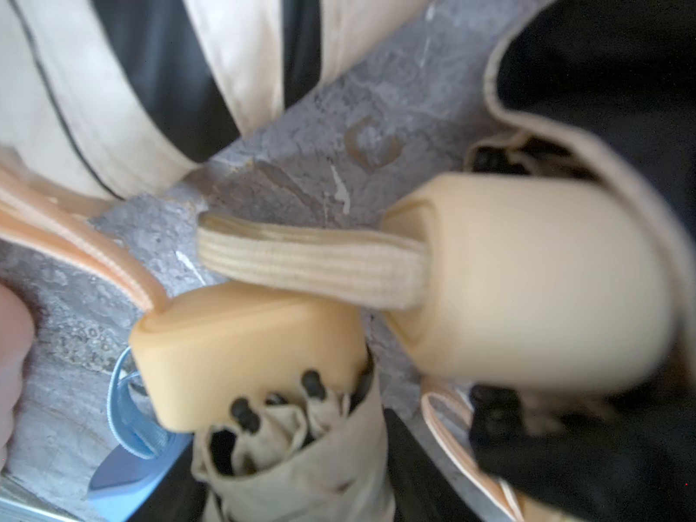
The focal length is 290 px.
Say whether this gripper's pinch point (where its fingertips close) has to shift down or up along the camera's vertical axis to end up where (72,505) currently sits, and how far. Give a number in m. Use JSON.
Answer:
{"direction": "down", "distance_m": 0.093}

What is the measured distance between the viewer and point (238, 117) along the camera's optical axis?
5.1 cm

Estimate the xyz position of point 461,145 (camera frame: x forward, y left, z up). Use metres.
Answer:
(0.075, -0.027, 0.026)

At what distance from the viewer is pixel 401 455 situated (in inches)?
2.81

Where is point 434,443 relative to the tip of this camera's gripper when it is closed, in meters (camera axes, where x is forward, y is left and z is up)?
(0.025, -0.046, -0.016)

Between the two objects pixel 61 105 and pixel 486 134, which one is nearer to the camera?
pixel 61 105

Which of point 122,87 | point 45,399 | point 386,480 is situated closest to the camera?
point 122,87

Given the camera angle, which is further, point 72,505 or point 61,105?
point 72,505

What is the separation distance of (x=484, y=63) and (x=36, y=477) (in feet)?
0.917

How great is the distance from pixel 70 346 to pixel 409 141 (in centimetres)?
14.4

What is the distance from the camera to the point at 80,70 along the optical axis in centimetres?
4.1

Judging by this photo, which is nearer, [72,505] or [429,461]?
[429,461]

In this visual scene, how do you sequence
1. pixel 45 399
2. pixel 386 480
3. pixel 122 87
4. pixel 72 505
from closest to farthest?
1. pixel 122 87
2. pixel 386 480
3. pixel 45 399
4. pixel 72 505

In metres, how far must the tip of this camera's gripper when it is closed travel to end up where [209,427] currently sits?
0.046

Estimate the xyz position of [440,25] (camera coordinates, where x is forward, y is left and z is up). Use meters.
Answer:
(0.065, -0.019, 0.047)

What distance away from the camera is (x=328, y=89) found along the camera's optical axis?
6.9 cm

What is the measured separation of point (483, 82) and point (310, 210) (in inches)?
1.90

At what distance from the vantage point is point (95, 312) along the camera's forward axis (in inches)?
3.80

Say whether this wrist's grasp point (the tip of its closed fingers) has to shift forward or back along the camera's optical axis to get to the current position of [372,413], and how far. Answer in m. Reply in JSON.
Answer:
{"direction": "back", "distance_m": 0.034}

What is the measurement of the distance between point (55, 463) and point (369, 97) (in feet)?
0.756

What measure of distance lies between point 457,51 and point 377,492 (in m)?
0.089

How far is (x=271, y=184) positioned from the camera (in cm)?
7.8

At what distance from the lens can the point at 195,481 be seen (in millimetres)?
58

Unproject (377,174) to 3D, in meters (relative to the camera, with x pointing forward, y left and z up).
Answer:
(0.078, -0.007, 0.021)

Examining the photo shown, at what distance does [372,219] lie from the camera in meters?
0.083

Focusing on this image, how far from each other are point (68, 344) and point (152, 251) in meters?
0.064

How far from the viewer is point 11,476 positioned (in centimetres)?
14.9
